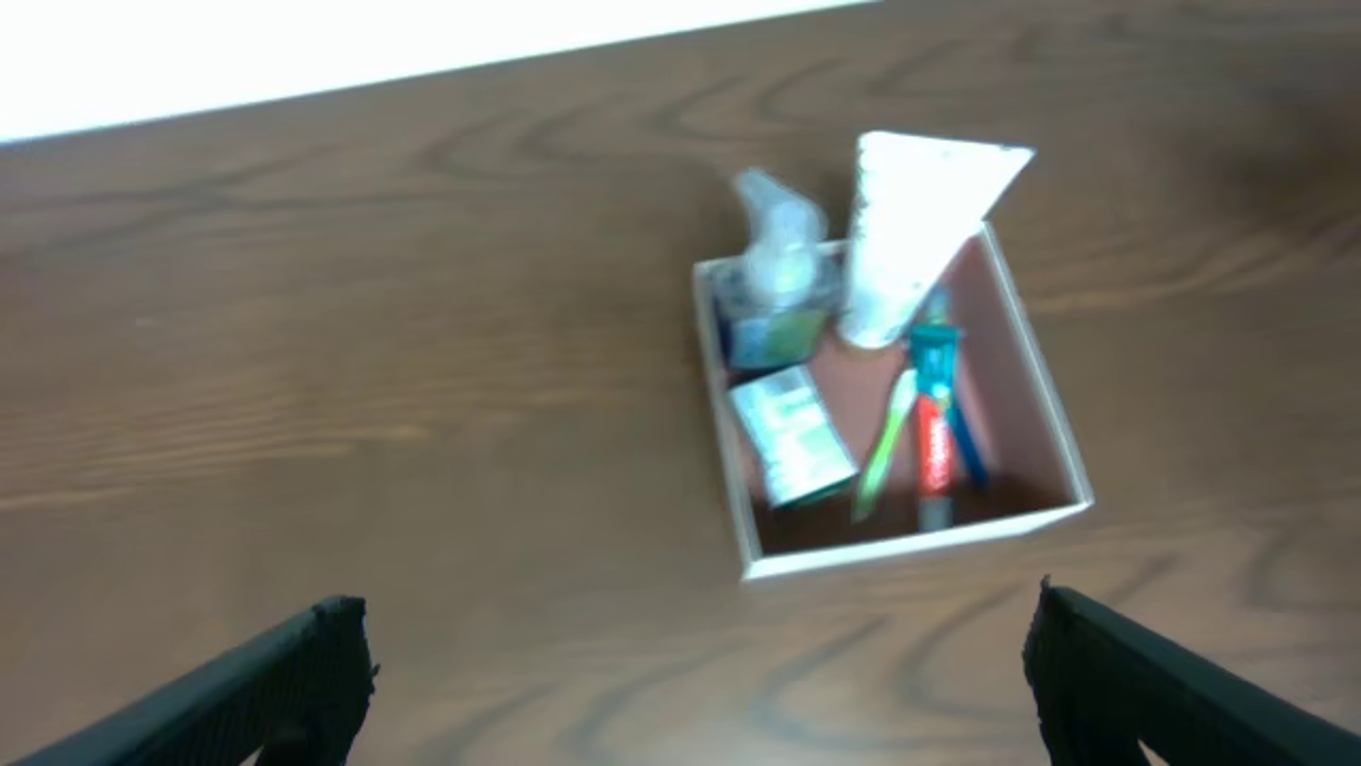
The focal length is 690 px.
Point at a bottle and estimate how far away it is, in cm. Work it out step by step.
Pixel: (777, 286)
Edges: (717, 269), (836, 269)
Span in pixels = 836 - 717 = 119 px
Physical span: about 7.4 cm
Distance = focal length * physical span / span in pixels = 690 * 7.4 / 119 = 42.9 cm
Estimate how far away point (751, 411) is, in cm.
47.3
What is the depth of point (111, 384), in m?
0.53
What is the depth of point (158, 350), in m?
0.54
